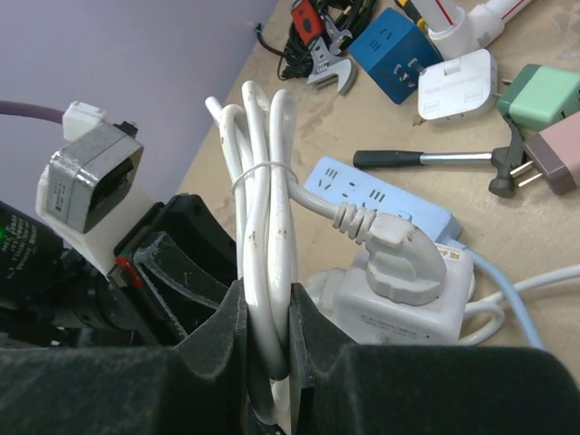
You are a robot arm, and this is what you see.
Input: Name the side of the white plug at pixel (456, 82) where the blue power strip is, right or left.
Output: left
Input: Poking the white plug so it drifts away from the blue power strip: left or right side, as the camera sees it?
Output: left
